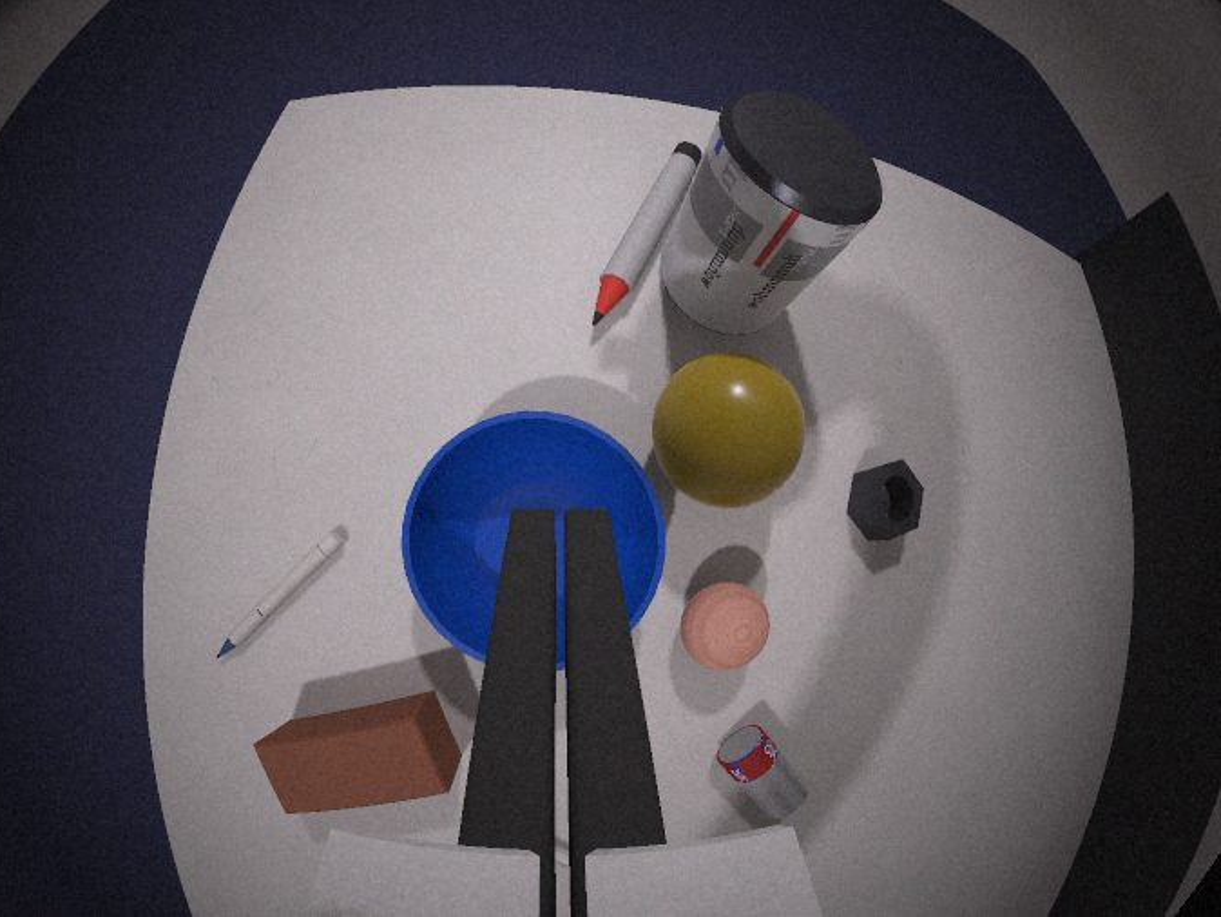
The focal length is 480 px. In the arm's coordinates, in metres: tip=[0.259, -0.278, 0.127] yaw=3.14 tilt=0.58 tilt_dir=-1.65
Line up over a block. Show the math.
Block: at (361, 756)
Where the gripper would land: (546, 549)
Gap right in the picture ≈ -0.076 m
Gap up in the picture ≈ -0.088 m
Picture right, in the arm's axes = (cos(yaw), sin(yaw)) = (cos(3.14), sin(3.14)) = (-1.000, 0.002)
Picture up, in the arm's axes = (-sin(yaw), cos(yaw)) = (-0.002, -1.000)
Move = gap right × picture right + gap up × picture up = -0.076 × (-1.000, 0.002) + (-0.088) × (-0.002, -1.000) = (0.076, 0.088) m
Goal = tip + move = (0.259, -0.278) + (0.076, 0.088) = (0.335, -0.190) m
Distance to move = √(0.076² + 0.088²) = 0.116 m
Lined up before the move (within 0.02 m)? 0.116 ≥ 0.02, so no
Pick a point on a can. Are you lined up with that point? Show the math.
Can: at (767, 211)
Where the gripper would land: (546, 549)
Gap right in the picture ≈ 0.076 m
Gap up in the picture ≈ 0.114 m
Picture right, in the arm's axes = (cos(yaw), sin(yaw)) = (cos(3.14), sin(3.14)) = (-1.000, 0.002)
Picture up, in the arm's axes = (-sin(yaw), cos(yaw)) = (-0.002, -1.000)
Move = gap right × picture right + gap up × picture up = 0.076 × (-1.000, 0.002) + 0.114 × (-0.002, -1.000) = (-0.076, -0.114) m
Goal = tip + move = (0.259, -0.278) + (-0.076, -0.114) = (0.183, -0.392) m
Distance to move = √((-0.076)² + (-0.114)²) = 0.137 m
Lined up (within 0.02 m)? 0.137 ≥ 0.02, so no
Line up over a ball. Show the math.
Ball: at (729, 430)
Where the gripper would land: (546, 549)
Gap right in the picture ≈ 0.064 m
Gap up in the picture ≈ 0.041 m
Picture right, in the arm's axes = (cos(yaw), sin(yaw)) = (cos(3.14), sin(3.14)) = (-1.000, 0.002)
Picture up, in the arm's axes = (-sin(yaw), cos(yaw)) = (-0.002, -1.000)
Move = gap right × picture right + gap up × picture up = 0.064 × (-1.000, 0.002) + 0.041 × (-0.002, -1.000) = (-0.064, -0.041) m
Goal = tip + move = (0.259, -0.278) + (-0.064, -0.041) = (0.195, -0.319) m
Distance to move = √((-0.064)² + (-0.041)²) = 0.076 m
Lined up before the move (within 0.02 m)? 0.076 ≥ 0.02, so no
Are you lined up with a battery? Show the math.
Battery: at (763, 771)
Where the gripper would land: (546, 549)
Gap right in the picture ≈ 0.097 m
Gap up in the picture ≈ -0.110 m
Picture right, in the arm's axes = (cos(yaw), sin(yaw)) = (cos(3.14), sin(3.14)) = (-1.000, 0.002)
Picture up, in the arm's axes = (-sin(yaw), cos(yaw)) = (-0.002, -1.000)
Move = gap right × picture right + gap up × picture up = 0.097 × (-1.000, 0.002) + (-0.110) × (-0.002, -1.000) = (-0.097, 0.110) m
Goal = tip + move = (0.259, -0.278) + (-0.097, 0.110) = (0.162, -0.168) m
Distance to move = √((-0.097)² + 0.110²) = 0.147 m
Lined up (within 0.02 m)? 0.147 ≥ 0.02, so no
